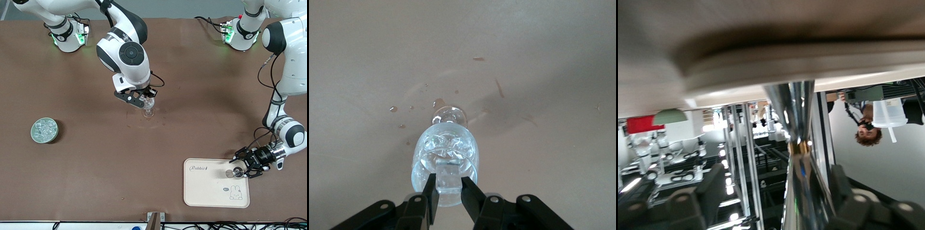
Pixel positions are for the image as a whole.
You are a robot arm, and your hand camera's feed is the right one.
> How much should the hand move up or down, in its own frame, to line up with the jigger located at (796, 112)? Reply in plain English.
In the gripper's own frame, the jigger located at (796, 112)'s up/down displacement from the approach line is 5.8 centimeters up.
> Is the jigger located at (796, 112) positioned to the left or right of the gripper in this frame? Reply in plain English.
For alignment with the jigger located at (796, 112), the direction of travel is right.
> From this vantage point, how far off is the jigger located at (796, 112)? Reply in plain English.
The jigger located at (796, 112) lies at roughly 11.7 centimeters from the camera.
